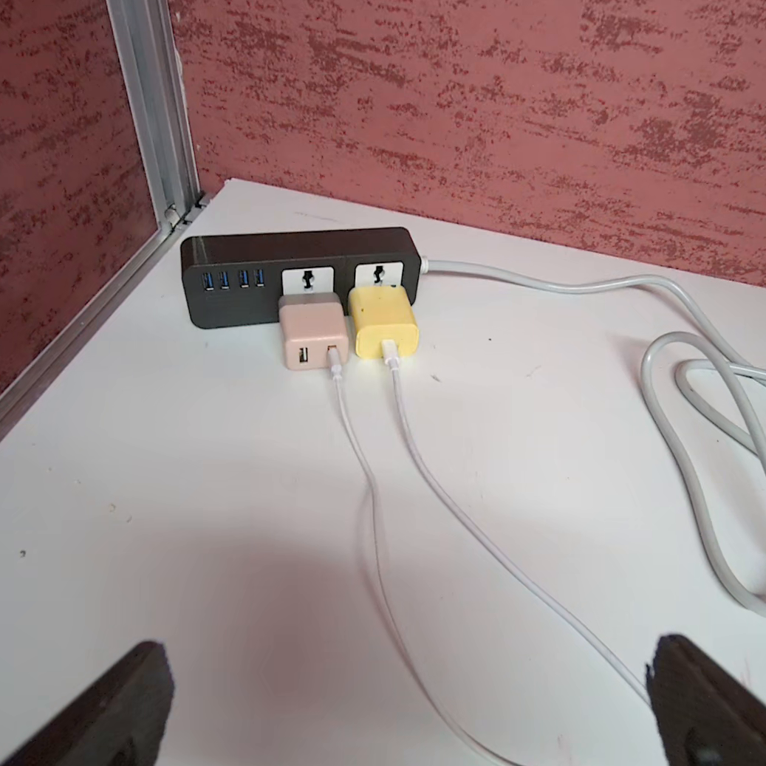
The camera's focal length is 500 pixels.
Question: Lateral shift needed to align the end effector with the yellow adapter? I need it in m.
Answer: Left by 0.018 m

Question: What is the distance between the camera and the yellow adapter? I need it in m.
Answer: 0.329 m

